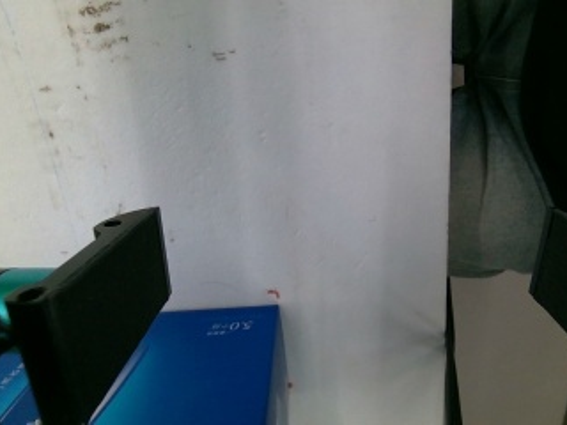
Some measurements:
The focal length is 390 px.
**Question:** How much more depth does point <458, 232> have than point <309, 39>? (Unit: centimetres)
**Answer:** 11.1 centimetres

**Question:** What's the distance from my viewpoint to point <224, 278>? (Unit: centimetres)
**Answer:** 32.6 centimetres

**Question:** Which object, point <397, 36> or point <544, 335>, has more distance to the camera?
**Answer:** Point <544, 335>

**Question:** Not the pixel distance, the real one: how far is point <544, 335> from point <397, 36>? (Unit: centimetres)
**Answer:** 110.3 centimetres

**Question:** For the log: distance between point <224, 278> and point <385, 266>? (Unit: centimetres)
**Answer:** 13.5 centimetres

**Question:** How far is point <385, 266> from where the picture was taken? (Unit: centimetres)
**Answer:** 31.6 centimetres

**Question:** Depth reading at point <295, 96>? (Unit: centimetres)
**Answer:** 28.0 centimetres

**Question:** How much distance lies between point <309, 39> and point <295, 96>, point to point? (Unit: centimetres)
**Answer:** 4.0 centimetres

